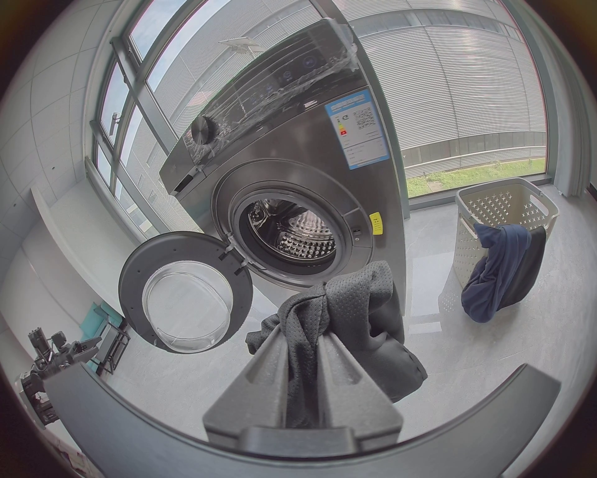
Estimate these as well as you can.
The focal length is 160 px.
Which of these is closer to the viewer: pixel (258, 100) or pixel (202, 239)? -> pixel (258, 100)
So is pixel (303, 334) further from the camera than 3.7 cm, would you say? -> yes
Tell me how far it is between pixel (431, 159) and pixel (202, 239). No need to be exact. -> 125 cm
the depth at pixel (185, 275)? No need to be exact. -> 41 cm
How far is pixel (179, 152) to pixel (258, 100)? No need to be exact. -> 26 cm
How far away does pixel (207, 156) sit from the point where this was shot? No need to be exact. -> 30 cm
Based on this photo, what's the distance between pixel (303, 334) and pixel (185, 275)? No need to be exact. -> 49 cm
